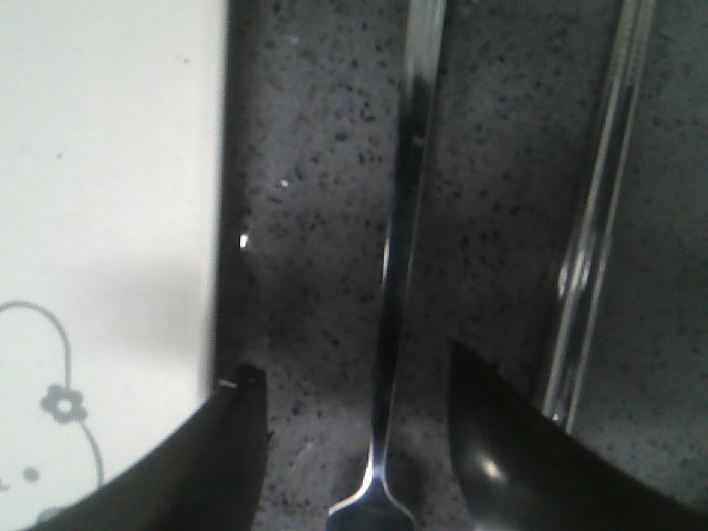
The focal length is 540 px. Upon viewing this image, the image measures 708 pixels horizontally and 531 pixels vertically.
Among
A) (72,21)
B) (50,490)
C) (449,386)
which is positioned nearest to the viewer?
(449,386)

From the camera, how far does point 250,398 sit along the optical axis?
99mm

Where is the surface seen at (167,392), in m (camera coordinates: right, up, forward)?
(-0.049, -0.037, 0.146)

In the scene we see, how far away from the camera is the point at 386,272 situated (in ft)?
0.46

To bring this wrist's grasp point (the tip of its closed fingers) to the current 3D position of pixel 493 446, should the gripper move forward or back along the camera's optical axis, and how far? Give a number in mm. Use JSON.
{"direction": "back", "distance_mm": 35}

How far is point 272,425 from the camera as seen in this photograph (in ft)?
0.34

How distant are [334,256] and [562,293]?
6.0cm

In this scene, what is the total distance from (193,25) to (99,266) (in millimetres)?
63

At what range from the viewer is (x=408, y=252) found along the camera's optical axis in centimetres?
14.0

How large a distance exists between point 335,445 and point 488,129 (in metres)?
0.09

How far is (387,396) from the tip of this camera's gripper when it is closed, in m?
0.03

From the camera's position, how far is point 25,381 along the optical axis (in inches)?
5.70

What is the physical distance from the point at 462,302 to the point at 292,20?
0.268 feet

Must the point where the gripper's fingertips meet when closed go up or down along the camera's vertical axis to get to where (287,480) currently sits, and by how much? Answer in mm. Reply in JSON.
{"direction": "down", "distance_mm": 32}

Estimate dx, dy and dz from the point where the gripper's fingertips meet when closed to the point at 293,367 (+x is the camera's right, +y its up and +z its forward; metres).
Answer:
(-0.018, 0.001, 0.030)

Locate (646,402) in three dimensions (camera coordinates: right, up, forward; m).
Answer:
(0.081, -0.041, 0.150)

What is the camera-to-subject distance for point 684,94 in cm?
13.4

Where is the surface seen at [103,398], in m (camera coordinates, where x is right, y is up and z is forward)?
(-0.066, -0.039, 0.146)

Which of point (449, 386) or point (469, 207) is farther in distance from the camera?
point (469, 207)

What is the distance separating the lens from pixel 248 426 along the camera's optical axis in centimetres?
8.8

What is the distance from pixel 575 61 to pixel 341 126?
0.191 ft

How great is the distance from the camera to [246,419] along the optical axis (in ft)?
0.29

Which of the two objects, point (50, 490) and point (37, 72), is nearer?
point (37, 72)

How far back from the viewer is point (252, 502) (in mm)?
91

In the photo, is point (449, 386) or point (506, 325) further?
point (506, 325)

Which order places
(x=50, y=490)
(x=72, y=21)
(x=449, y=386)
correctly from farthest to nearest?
(x=50, y=490) > (x=72, y=21) > (x=449, y=386)

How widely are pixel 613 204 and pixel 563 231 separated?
1.4cm
